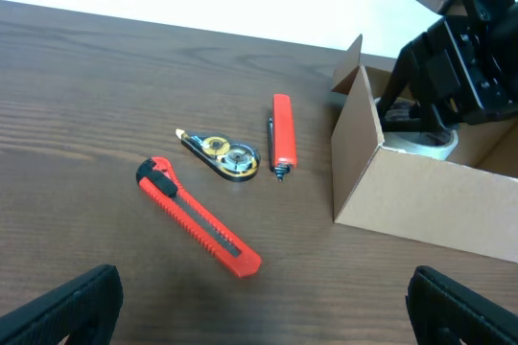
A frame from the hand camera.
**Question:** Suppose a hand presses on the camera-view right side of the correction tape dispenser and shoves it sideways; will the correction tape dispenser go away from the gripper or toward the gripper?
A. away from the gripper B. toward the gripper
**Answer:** A.

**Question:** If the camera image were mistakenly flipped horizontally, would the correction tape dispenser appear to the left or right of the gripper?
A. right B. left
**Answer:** A.

